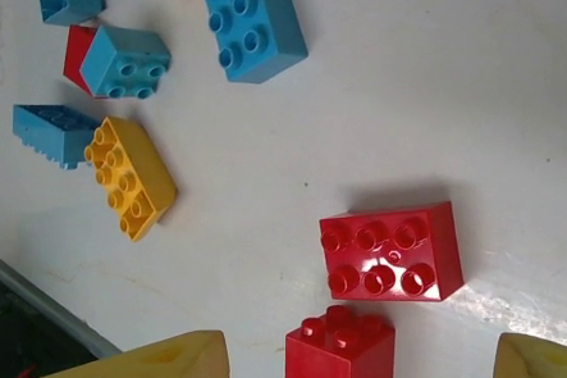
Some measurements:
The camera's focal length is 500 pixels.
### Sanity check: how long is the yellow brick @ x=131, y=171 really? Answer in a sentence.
A ruler laid along the yellow brick @ x=131, y=171 would read about 6.4 cm.

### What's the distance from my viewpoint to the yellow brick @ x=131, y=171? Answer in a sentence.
In this image, the depth of the yellow brick @ x=131, y=171 is roughly 26.7 cm.

